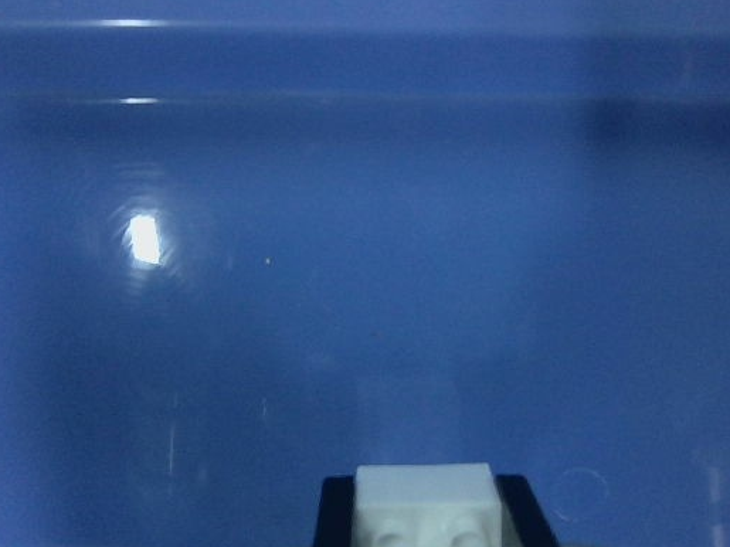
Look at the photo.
Q1. Find the distance between pixel x=511, y=425 and the camera. Give it in millimeters. Number only.
A1. 181

Q2. Find the distance between pixel x=587, y=271 and the camera. Give it in millimeters. Number only.
A2. 173

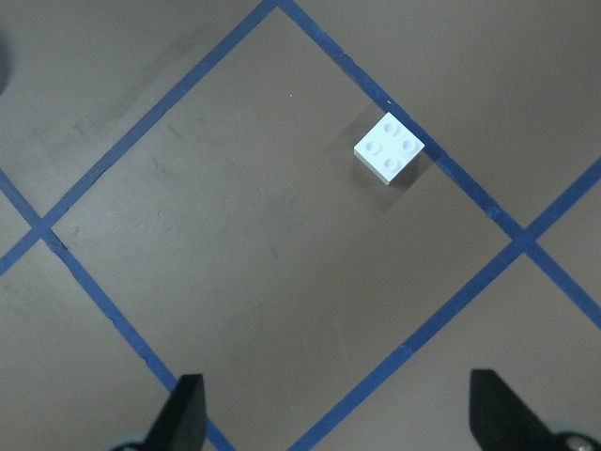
Q3. Find the distance between pixel x=380, y=410 and the camera. Give it in millimeters. Number only.
A3. 287

Q4. Find the distance between pixel x=156, y=369 and the camera. Give it in millimeters. Number only.
A4. 304

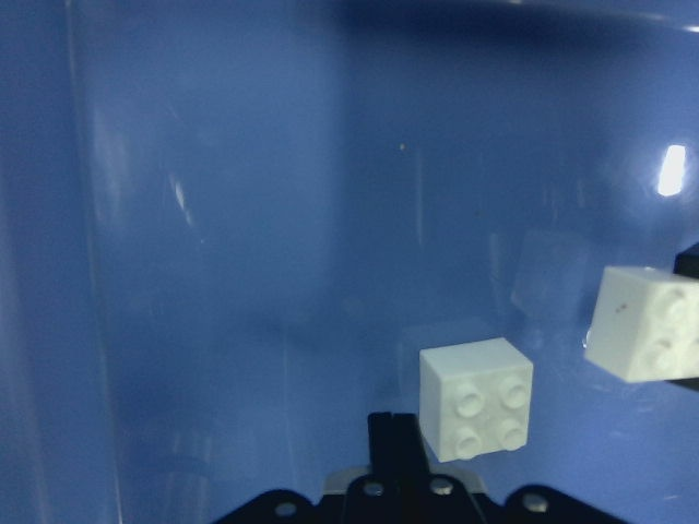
Q5. Find the distance between pixel x=524, y=91 and the camera. Give it in millimeters. Number only.
A5. 154

Q6. Find the distance between pixel x=629, y=202 and the camera. Give it in millimeters. Number only.
A6. 176

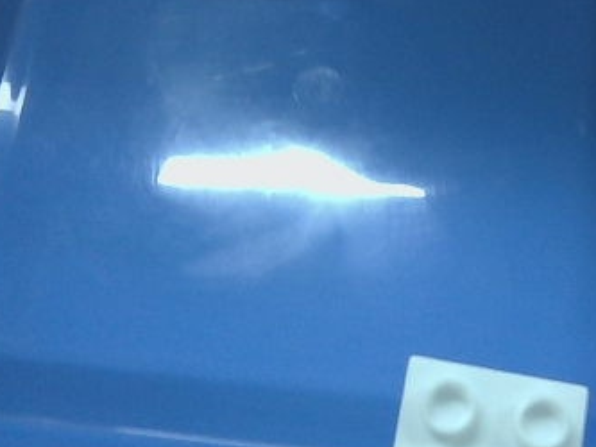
Q7. Find the distance between pixel x=147, y=34 and the camera. Give it in millimeters. Number only.
A7. 293

Q8. Find the distance between pixel x=423, y=379 and the camera. Give it in millimeters. Number only.
A8. 144

